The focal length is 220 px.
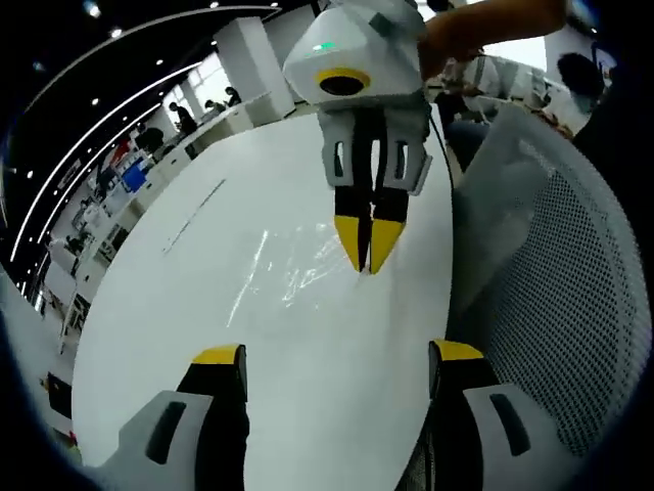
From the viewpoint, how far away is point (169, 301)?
316 mm

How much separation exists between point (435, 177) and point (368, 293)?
0.226m

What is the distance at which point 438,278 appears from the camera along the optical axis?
0.700ft

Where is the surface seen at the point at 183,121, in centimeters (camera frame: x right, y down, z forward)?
(-312.6, -260.1, 314.3)

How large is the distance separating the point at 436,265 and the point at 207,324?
12.31 inches

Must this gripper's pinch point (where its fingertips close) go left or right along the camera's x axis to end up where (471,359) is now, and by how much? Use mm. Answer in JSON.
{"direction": "right", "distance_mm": 66}

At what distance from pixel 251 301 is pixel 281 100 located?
483.5cm

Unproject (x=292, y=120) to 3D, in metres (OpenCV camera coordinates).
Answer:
(-0.165, -0.511, 0.765)

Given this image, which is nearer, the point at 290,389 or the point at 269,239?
the point at 290,389

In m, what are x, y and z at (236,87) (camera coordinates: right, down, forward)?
(-2.103, -3.444, 3.423)

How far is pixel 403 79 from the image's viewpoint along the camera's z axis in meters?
0.081

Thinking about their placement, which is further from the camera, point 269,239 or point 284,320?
point 269,239

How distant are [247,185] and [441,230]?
43.3 cm

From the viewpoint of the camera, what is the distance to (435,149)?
0.369 m

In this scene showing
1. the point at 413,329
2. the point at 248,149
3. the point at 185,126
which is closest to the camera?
the point at 413,329

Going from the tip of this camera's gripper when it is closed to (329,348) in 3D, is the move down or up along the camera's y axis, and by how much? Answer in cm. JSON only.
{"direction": "down", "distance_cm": 5.3}

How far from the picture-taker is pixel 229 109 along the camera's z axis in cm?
305.4

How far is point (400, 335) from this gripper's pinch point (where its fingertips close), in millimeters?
101

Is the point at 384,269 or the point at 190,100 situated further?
the point at 190,100

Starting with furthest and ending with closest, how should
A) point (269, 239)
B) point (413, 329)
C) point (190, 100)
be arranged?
point (190, 100) → point (269, 239) → point (413, 329)

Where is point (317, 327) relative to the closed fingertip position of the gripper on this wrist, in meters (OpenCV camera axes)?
(-0.015, 0.037, 0.095)

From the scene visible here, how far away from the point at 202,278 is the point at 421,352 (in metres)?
0.345

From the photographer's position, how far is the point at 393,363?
0.174 m

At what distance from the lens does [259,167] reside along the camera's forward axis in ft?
1.752

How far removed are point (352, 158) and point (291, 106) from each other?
506.0 cm

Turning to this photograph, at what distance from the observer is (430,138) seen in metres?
0.402

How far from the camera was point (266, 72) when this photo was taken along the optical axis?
320.1cm
